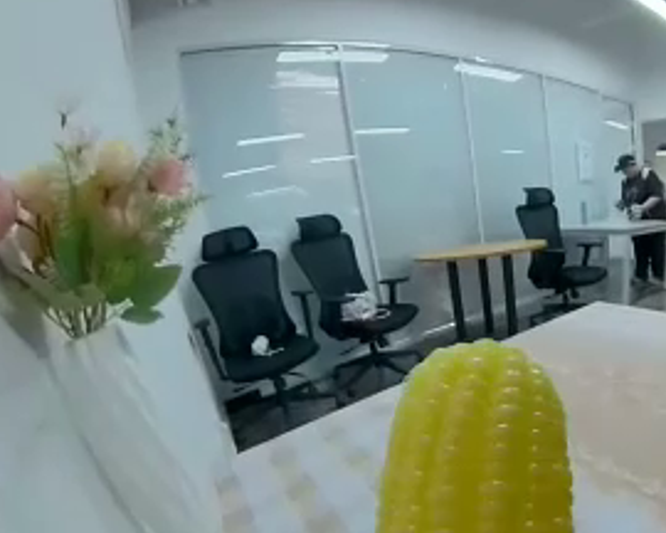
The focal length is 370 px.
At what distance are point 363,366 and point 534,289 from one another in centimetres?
189.9

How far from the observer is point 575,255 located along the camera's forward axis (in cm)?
281.4

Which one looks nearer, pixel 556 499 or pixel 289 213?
pixel 556 499

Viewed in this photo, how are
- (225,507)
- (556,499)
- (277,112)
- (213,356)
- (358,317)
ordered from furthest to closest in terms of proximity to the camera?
(277,112) > (358,317) > (213,356) > (225,507) > (556,499)

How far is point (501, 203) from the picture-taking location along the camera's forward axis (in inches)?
132.09

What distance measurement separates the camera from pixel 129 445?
0.285m

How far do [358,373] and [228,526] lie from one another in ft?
7.371

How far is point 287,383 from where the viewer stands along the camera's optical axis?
2.401 meters

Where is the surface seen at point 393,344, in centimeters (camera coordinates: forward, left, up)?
(299.5, -47.6, -61.9)

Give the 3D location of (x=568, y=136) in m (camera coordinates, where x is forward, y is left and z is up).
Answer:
(3.640, -2.401, 1.579)

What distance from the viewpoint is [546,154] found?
3541mm

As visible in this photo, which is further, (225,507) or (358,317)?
(358,317)

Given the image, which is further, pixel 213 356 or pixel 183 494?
pixel 213 356

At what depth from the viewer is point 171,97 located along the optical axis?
8.217 ft

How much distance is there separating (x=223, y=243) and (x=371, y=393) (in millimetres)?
1340

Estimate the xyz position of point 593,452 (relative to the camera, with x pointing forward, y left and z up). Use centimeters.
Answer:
(26.1, -24.2, -16.7)

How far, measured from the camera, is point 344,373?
266.0 centimetres

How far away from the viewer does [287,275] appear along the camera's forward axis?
276.6cm

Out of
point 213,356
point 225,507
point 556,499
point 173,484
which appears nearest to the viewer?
point 556,499

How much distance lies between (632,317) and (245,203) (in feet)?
8.067

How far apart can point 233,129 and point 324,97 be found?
2.246ft

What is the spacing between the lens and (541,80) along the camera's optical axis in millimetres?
3508

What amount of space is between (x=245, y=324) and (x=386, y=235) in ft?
4.197
